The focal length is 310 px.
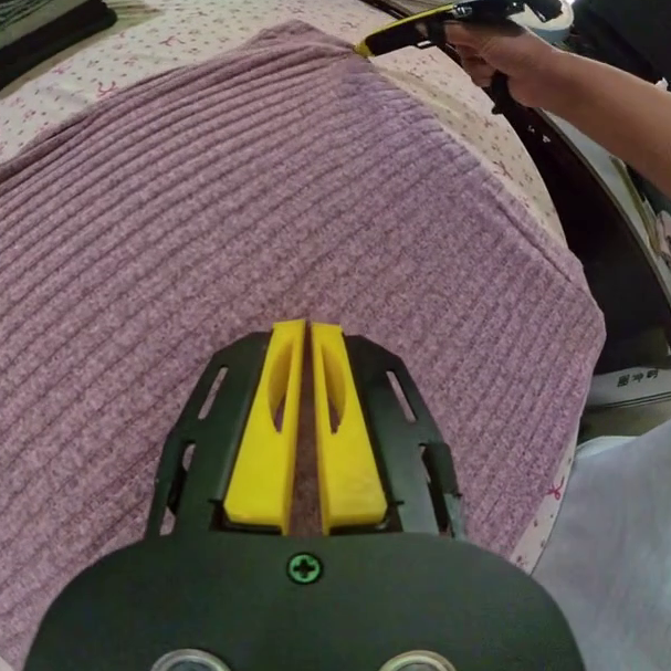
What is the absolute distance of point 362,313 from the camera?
0.203 metres

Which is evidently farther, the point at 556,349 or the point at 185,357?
the point at 556,349

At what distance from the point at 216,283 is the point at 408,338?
0.130 metres

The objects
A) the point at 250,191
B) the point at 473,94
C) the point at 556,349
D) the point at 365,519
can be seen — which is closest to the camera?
the point at 365,519

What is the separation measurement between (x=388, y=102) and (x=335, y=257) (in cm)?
21.4

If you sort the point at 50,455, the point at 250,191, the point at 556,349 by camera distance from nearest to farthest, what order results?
the point at 50,455 < the point at 250,191 < the point at 556,349

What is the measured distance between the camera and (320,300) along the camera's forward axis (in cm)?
19.7

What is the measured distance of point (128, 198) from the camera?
179 millimetres

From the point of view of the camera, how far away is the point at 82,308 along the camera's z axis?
0.500 feet

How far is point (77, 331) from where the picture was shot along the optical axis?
5.85 inches

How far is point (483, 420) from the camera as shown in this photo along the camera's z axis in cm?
21.0

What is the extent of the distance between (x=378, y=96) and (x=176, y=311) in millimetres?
301

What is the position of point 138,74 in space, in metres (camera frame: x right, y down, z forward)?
(-0.205, -0.282, 0.219)

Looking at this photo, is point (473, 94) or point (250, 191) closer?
point (250, 191)

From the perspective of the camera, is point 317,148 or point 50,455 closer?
point 50,455

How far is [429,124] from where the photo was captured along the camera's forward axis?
0.914ft

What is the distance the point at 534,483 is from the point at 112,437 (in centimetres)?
30.9

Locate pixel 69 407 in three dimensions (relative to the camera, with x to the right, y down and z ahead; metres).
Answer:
(-0.152, 0.043, 0.135)

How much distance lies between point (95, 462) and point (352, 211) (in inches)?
9.32

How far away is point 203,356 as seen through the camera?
0.167 m

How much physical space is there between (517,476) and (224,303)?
9.90 inches

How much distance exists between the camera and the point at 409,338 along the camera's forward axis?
209mm

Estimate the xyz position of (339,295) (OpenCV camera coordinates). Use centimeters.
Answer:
(0.3, -2.6, 20.2)
